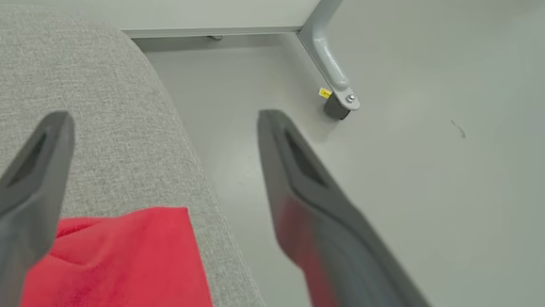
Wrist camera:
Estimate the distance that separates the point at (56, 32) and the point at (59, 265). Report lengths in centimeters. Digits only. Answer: 15.4
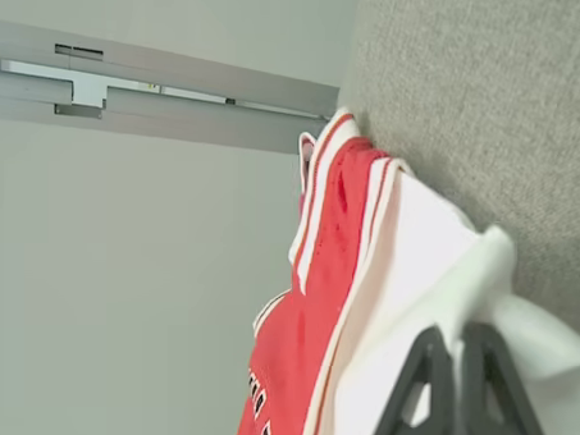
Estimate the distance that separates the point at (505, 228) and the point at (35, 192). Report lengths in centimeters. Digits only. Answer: 53.6
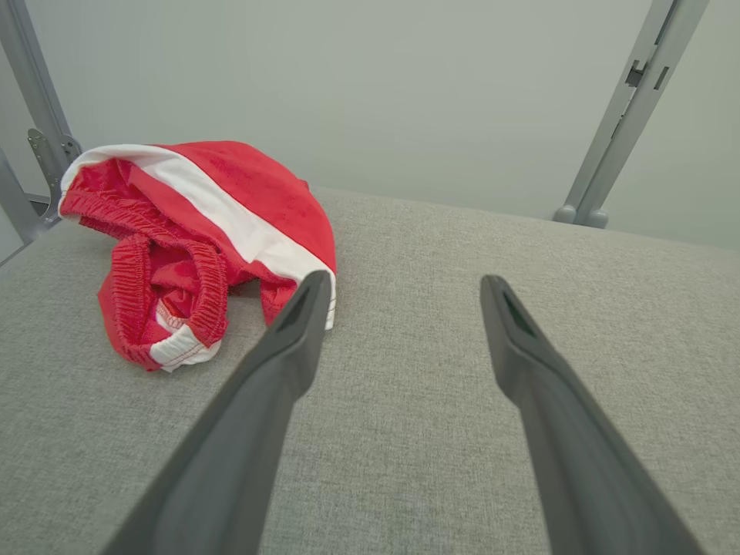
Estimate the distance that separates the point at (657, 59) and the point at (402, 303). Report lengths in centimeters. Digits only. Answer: 57.7
